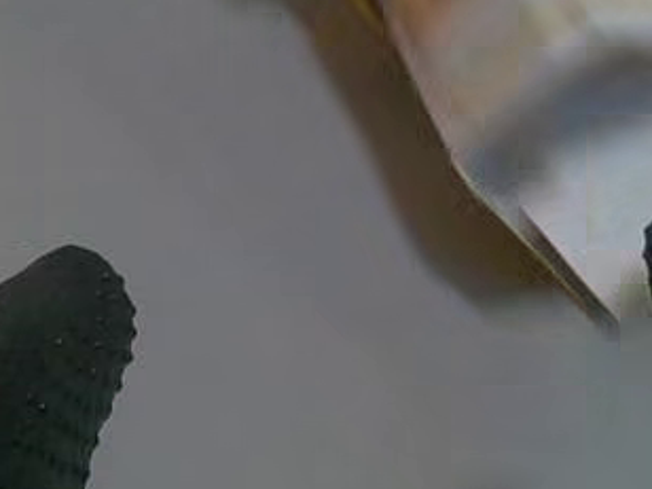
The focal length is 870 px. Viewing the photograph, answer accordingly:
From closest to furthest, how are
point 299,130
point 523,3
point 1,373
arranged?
point 1,373 → point 523,3 → point 299,130

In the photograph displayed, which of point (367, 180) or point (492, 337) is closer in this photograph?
point (492, 337)

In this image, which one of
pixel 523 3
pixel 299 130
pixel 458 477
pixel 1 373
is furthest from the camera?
pixel 299 130

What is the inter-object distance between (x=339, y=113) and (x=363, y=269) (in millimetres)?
67

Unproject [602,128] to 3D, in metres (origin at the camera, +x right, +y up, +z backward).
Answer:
(0.064, 0.027, -0.200)

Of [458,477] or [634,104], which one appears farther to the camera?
[634,104]

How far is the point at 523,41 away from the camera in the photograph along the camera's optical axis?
0.19 m

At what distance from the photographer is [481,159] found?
188mm

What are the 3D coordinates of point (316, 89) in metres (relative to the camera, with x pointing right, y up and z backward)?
(-0.003, 0.048, -0.263)

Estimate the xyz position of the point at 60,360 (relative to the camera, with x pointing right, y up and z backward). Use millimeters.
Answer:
(-25, -11, -80)

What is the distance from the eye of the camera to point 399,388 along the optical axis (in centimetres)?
17.7

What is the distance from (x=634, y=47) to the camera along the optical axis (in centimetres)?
18.6

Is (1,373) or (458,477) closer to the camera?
(1,373)

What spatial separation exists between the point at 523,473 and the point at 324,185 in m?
0.10

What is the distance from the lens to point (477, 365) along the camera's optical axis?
0.582ft

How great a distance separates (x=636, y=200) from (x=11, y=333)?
153mm

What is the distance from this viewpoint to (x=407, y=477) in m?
0.16

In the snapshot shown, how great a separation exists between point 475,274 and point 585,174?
3.5 centimetres

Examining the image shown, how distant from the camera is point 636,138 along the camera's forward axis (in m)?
0.20

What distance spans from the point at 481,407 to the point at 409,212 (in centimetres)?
6.2

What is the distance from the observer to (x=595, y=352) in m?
0.17

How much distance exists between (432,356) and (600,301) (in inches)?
1.44

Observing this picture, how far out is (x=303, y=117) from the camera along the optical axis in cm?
25.4
